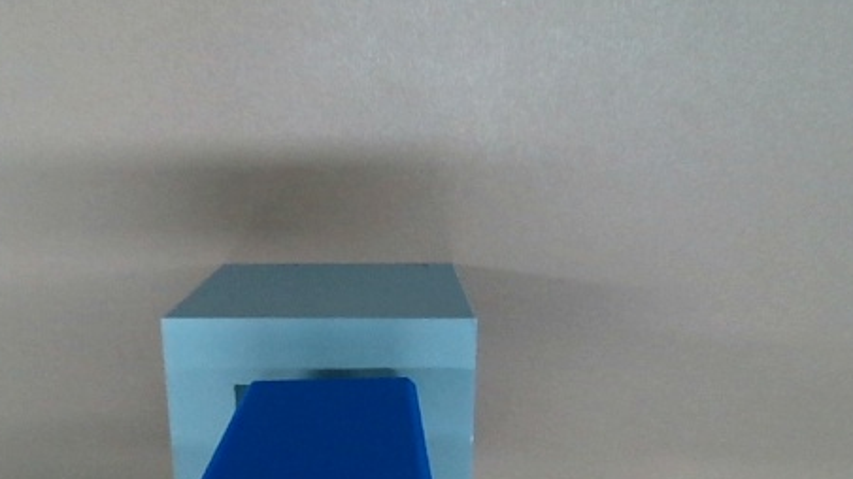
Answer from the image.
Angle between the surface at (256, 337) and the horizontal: 4°
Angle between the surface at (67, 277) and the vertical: 90°
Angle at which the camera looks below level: 81°
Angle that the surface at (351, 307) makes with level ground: 88°
